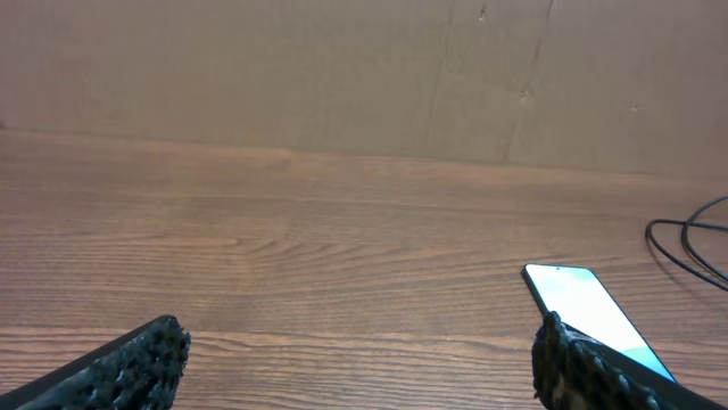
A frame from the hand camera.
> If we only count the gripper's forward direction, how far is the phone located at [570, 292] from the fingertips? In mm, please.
216
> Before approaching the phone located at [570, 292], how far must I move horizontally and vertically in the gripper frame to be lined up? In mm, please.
right 202; down 162
